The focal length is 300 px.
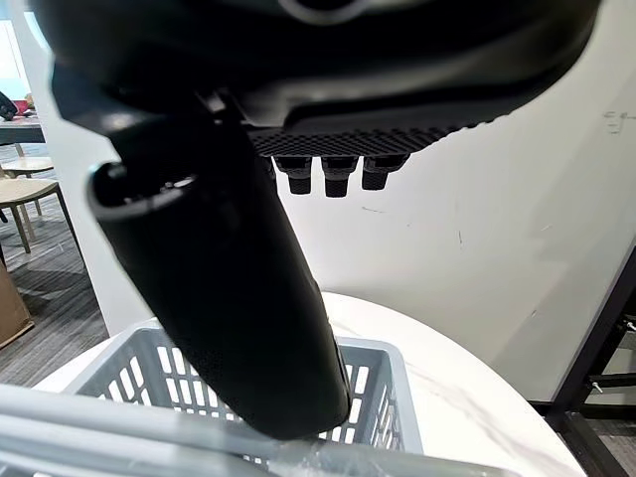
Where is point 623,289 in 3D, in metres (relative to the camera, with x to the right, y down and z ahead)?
(0.677, 0.094, 0.662)

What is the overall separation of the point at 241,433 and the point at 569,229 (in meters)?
0.762

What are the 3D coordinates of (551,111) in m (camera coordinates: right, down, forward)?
(0.424, -0.246, 0.548)

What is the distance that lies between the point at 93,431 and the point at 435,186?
62.1 cm

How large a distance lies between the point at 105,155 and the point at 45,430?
65.4 centimetres

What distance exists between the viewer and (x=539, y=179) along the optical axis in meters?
0.595

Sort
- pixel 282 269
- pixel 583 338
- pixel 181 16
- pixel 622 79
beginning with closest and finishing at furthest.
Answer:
1. pixel 181 16
2. pixel 282 269
3. pixel 622 79
4. pixel 583 338

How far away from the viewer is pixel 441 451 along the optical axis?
398 millimetres

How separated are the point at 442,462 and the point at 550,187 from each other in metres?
0.663

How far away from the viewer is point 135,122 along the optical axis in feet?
0.168

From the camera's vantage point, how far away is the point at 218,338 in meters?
0.065

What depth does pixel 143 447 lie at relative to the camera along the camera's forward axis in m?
0.132

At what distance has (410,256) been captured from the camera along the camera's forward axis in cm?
67.8

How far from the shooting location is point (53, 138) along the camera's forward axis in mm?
622

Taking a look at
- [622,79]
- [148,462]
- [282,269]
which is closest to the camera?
[282,269]

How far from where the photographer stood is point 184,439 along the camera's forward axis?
0.134 meters

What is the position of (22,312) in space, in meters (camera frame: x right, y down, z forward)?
(-1.087, 0.241, 1.107)

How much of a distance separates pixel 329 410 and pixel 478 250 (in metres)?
0.676

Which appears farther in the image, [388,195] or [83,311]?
[83,311]

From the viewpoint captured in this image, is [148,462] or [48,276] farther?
[48,276]

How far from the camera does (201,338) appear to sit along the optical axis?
0.208ft

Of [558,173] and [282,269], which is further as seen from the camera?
[558,173]

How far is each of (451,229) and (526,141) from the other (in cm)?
20.6
